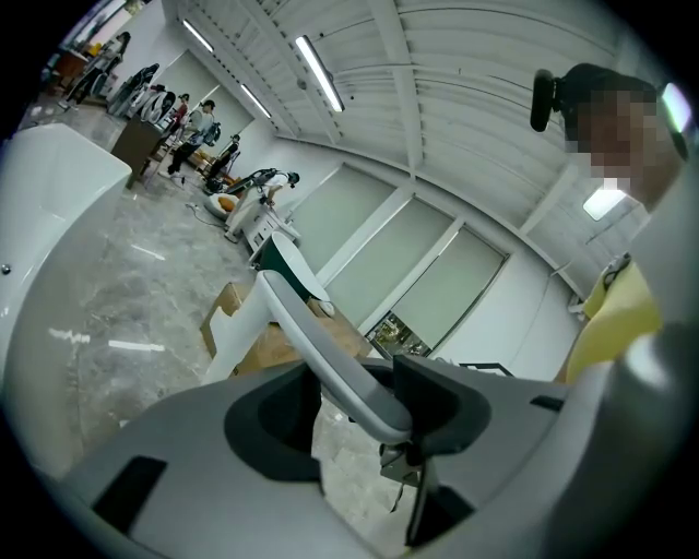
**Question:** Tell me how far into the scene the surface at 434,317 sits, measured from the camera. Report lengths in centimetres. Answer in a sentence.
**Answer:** The range from the camera to the surface at 434,317 is 183.7 centimetres.

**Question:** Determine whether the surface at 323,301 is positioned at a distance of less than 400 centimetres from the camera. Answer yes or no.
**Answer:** Yes

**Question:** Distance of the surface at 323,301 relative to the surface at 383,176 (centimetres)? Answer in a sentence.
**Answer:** The Euclidean distance from the surface at 383,176 to the surface at 323,301 measures 230.9 centimetres.

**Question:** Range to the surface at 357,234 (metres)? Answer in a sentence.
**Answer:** The distance between the lens and the surface at 357,234 is 2.343 metres.

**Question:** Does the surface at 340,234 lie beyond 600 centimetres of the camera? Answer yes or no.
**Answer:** No

